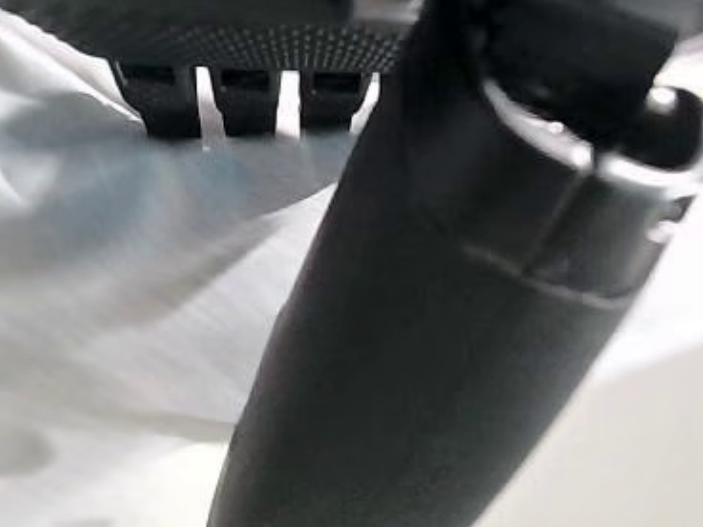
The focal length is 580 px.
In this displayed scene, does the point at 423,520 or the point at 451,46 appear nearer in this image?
the point at 451,46

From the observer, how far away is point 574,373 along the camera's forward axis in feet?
0.268

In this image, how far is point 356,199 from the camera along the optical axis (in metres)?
0.075

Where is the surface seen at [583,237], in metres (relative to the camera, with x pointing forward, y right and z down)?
(0.067, 0.026, -0.003)

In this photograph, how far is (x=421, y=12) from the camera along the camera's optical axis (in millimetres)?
67

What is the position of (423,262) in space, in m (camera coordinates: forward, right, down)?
(0.072, 0.009, 0.000)

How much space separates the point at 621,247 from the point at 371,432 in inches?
1.62

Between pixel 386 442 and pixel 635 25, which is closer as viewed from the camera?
pixel 635 25

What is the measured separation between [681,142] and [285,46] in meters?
0.051

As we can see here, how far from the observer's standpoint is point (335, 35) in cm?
7.6

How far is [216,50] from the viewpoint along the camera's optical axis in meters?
0.084

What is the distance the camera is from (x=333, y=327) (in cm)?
8.0

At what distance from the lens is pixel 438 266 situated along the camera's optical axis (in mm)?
71

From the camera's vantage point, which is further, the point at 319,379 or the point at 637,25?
the point at 319,379

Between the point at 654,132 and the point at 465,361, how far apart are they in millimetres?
35

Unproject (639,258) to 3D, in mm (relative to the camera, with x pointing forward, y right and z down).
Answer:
(70, 33, -1)

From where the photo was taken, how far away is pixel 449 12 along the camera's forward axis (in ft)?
0.206

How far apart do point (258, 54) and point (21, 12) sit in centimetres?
3.2

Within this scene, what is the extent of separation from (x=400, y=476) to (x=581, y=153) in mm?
52

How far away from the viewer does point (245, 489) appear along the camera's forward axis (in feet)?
0.326

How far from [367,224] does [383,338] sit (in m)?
0.016
